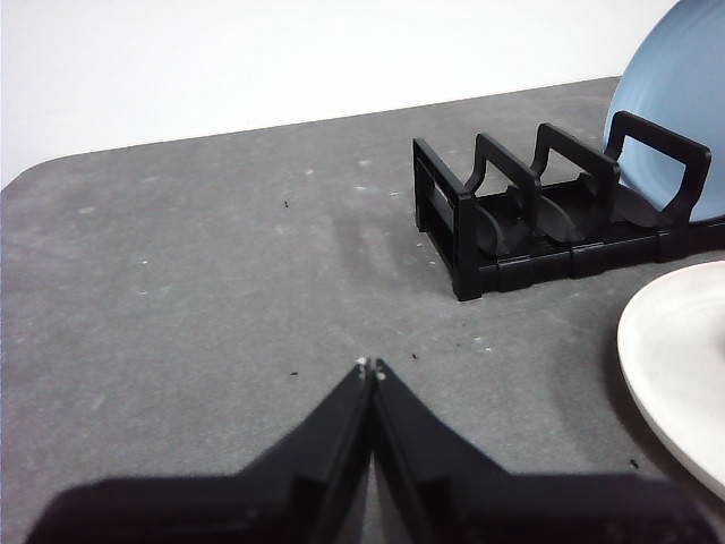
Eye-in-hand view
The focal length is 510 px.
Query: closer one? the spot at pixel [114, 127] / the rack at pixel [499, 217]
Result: The rack at pixel [499, 217] is closest.
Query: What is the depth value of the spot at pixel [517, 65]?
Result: The camera is 76.2 cm from the spot at pixel [517, 65].
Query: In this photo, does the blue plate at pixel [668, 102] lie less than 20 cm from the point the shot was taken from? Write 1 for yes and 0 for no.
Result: 0
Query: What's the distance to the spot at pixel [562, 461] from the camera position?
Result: The spot at pixel [562, 461] sits about 24.1 cm away.
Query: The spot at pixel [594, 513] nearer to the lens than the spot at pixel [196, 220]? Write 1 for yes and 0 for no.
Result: 1
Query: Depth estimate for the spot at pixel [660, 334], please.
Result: Depth: 29.7 cm.
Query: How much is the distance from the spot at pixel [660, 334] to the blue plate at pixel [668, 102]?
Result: approx 23.6 cm
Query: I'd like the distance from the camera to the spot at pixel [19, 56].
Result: It's 65.0 cm away.
